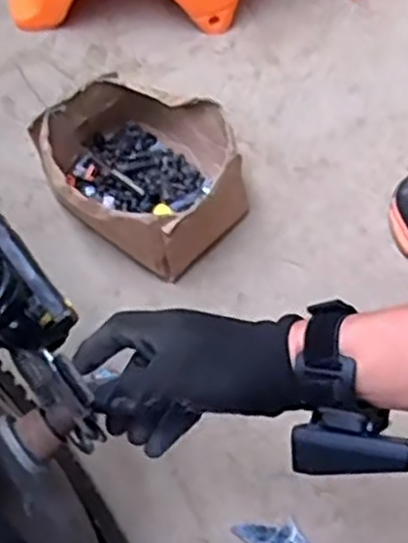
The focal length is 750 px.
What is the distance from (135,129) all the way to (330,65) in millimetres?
253

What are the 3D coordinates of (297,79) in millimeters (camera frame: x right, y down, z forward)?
(112, -230, 901)

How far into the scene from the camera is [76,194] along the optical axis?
72.7 cm

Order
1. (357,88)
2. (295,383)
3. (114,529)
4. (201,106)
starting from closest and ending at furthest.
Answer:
(295,383), (114,529), (201,106), (357,88)

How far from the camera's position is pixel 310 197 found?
0.82 metres

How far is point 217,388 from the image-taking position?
0.44 m

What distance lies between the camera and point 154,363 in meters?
0.46

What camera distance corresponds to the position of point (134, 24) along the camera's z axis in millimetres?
962

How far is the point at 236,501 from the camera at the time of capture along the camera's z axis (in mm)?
662

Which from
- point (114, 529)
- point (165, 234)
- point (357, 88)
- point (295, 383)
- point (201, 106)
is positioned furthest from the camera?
point (357, 88)

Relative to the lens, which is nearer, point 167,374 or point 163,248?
point 167,374

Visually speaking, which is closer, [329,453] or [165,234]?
[329,453]

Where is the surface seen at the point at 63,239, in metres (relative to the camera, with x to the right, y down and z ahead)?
(-0.154, -0.034, 0.815)

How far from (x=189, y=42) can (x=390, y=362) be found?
661 millimetres

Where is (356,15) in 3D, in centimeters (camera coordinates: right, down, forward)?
(19.1, -32.1, 95.2)

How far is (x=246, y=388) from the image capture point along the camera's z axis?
1.444ft

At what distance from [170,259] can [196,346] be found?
11.44 inches

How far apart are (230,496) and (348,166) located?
15.40 inches

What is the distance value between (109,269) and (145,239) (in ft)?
0.29

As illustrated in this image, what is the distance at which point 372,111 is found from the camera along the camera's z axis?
0.88 meters

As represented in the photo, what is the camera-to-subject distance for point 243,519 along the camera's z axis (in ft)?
2.15

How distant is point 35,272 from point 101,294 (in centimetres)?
28.1

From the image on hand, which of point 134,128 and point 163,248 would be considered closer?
point 163,248
